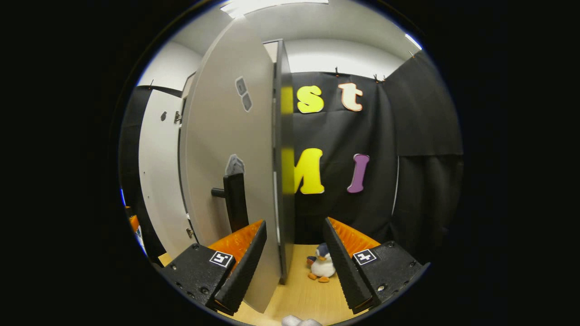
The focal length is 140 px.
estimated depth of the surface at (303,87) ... 787 mm
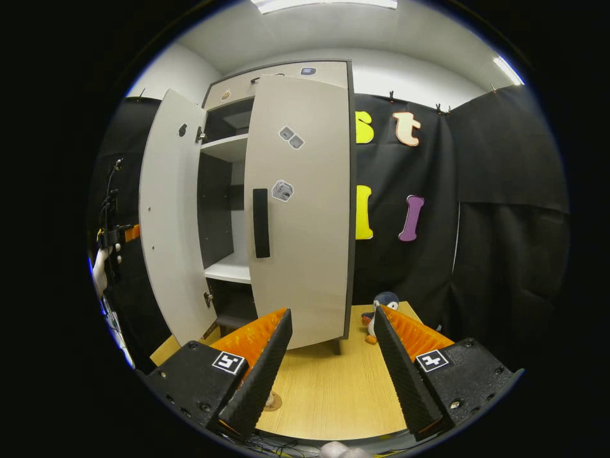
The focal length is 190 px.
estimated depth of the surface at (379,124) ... 898 mm
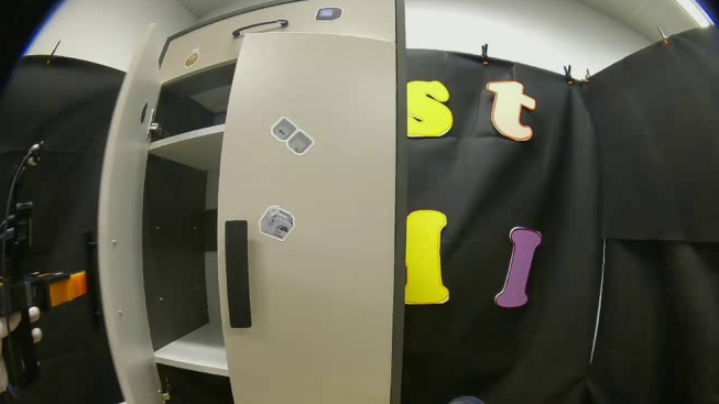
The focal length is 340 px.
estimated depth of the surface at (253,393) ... 408 mm
